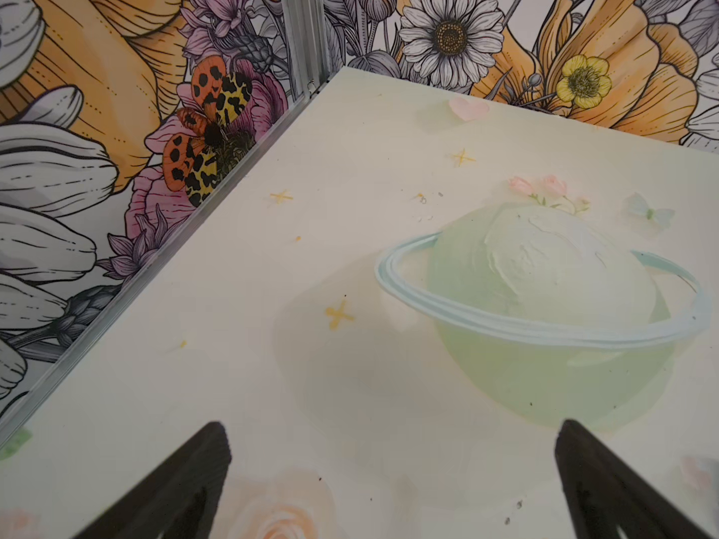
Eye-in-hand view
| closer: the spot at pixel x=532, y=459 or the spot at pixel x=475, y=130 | The spot at pixel x=532, y=459 |
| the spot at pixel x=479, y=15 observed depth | 36.8cm |
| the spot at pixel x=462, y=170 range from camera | 35.1cm |
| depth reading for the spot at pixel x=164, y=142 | 32.8cm |
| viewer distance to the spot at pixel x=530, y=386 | 22.8cm |
